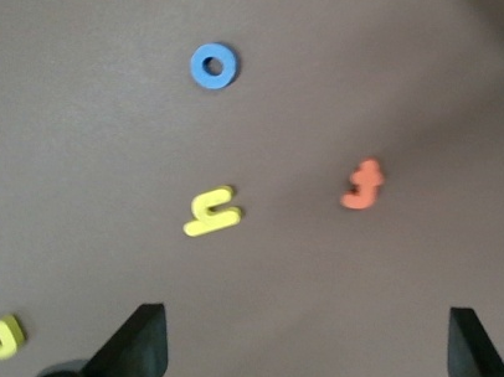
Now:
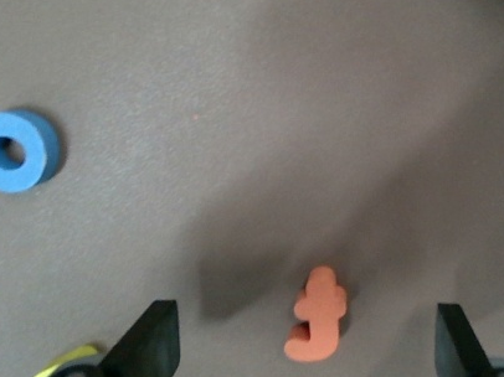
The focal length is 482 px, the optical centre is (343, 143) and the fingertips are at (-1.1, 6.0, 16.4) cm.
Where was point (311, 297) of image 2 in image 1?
[362, 173]
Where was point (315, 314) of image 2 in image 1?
[364, 182]
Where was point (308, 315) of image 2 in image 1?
[359, 182]
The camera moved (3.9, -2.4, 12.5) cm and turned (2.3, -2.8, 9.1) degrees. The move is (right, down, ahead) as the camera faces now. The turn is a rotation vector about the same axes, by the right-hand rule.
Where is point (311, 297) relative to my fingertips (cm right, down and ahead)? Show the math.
In image 1: (362, 173)
Lens distortion: small
Corrected for the turn = (362, 173) rotated by (-2.3, 2.8, -9.1) degrees = (392, 187)
Shift in y = 187 - 297 = -110 px
Pixels from centre = 187 - 143 = 44 px
Depth = (focal length * move down - pixels from centre * move ahead) / shift = (482 * (-2.4) - 44 * 12.5) / (-110) = (-1156.8 - 550) / (-110) = -1706.8 / (-110) = 15.5 cm
Right of the camera = (x - centre x) * depth / focal length = (311 - 343) * 15.5 / 482 = -1.0 cm
Down from the camera = (y - centre y) * depth / focal length = (297 - 143) * 15.5 / 482 = 5.0 cm
Offset = (right, down, depth) - fingertips = (-1.0, 5.0, 15.5) - (-1.1, 6.0, 16.4) = (0.1, -1.0, -0.9) cm
Between the fingers? maybe
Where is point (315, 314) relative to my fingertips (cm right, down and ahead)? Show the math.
In image 1: (364, 182)
Lens distortion: small
Corrected for the turn = (364, 182) rotated by (-2.3, 2.8, -9.1) degrees = (395, 196)
Shift in y = 196 - 314 = -118 px
Pixels from centre = 196 - 143 = 53 px
Depth = (focal length * move down - pixels from centre * move ahead) / shift = (482 * (-2.4) - 53 * 12.5) / (-118) = (-1156.8 - 662.5) / (-118) = -1819.3 / (-118) = 15.4 cm
Right of the camera = (x - centre x) * depth / focal length = (315 - 343) * 15.4 / 482 = -0.9 cm
Down from the camera = (y - centre y) * depth / focal length = (314 - 143) * 15.4 / 482 = 5.5 cm
Offset = (right, down, depth) - fingertips = (-0.9, 5.5, 15.4) - (-1.1, 6.0, 16.4) = (0.2, -0.5, -1.0) cm
Between the fingers? yes
